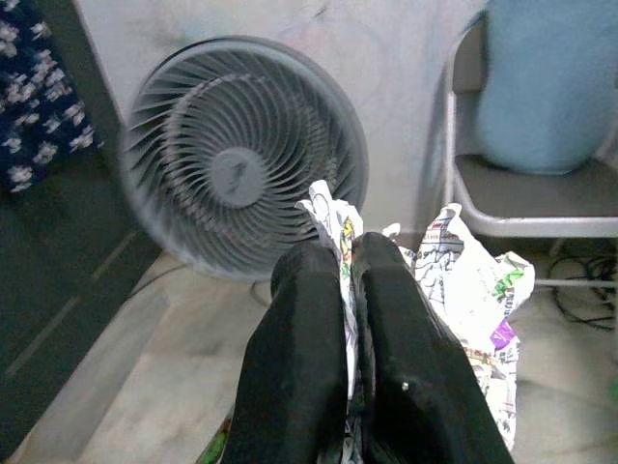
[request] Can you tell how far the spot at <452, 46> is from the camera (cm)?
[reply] 92.8 cm.
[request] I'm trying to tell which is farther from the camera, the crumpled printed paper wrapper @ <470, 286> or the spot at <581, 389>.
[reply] The spot at <581, 389>.
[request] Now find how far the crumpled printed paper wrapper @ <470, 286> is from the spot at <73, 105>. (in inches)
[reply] 41.5 in.
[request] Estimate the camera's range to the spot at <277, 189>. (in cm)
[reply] 40.1 cm.
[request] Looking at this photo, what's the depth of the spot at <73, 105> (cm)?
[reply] 91.3 cm.
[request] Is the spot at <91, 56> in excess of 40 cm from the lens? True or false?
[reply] True.
